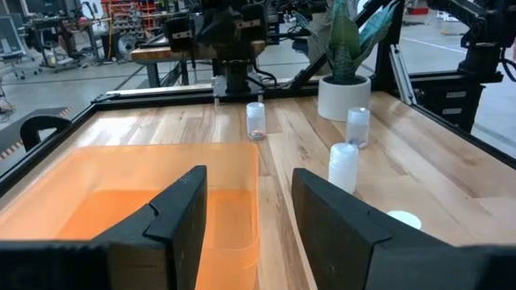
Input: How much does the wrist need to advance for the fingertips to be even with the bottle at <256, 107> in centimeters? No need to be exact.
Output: ~43 cm
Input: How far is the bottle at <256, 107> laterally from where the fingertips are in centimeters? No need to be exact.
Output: 4 cm right
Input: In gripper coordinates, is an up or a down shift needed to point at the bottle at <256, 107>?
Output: down
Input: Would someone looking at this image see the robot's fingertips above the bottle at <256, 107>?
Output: no
